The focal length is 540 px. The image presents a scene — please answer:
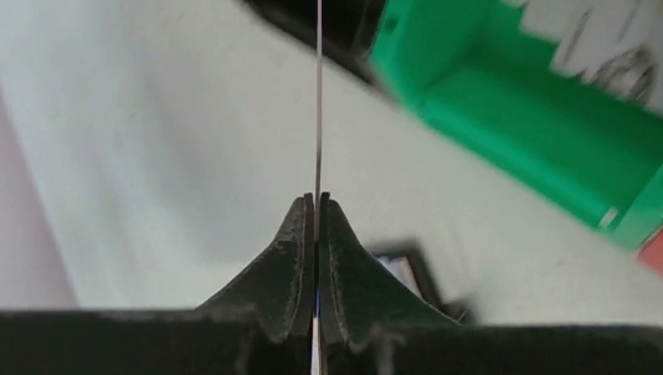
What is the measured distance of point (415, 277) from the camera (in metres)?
0.34

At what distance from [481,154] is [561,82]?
0.157 feet

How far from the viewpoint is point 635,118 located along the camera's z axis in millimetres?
223

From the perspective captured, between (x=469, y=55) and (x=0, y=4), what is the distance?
681 mm

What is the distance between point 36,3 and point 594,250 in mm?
634

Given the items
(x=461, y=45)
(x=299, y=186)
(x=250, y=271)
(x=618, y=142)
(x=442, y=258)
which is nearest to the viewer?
(x=250, y=271)

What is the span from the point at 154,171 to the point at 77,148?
17.6 cm

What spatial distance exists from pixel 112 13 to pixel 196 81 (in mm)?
139

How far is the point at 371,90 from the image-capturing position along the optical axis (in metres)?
0.32

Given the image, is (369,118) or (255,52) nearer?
(369,118)

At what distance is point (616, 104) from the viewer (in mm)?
226

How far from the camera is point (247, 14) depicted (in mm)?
376

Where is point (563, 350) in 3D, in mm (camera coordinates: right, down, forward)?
(14, 10, 33)

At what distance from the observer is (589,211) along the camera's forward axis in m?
0.21

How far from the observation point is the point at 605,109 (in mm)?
229

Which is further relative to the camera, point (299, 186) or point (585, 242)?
point (299, 186)

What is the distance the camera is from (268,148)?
40.4 centimetres

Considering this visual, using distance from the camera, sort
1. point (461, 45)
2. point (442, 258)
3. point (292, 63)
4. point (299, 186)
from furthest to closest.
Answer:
point (299, 186)
point (292, 63)
point (442, 258)
point (461, 45)

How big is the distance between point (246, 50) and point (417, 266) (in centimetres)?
19.6

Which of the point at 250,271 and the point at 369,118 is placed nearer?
the point at 250,271

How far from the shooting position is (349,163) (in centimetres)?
35.3

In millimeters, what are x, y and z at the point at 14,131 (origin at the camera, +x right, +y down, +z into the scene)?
(-477, -85, 788)

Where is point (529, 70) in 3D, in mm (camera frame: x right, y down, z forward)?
(92, -55, 246)
